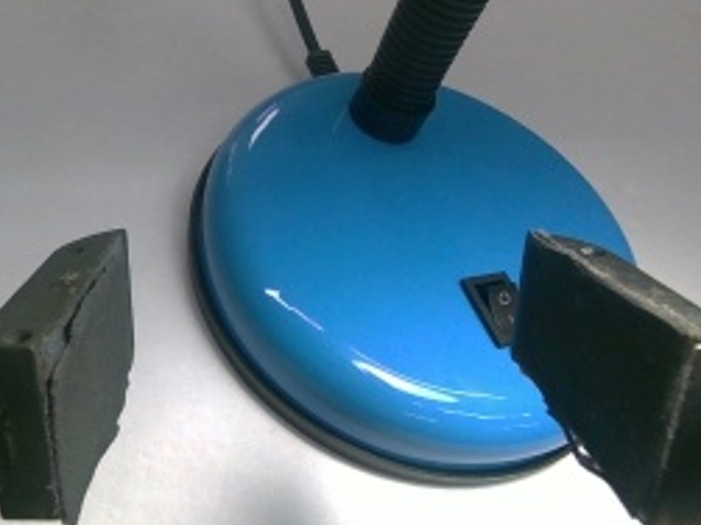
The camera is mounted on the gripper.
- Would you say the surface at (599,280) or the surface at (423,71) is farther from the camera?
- The surface at (423,71), by depth.
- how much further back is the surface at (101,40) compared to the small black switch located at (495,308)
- The gap is 53 mm.
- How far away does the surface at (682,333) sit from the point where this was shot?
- Looks like 75 mm.
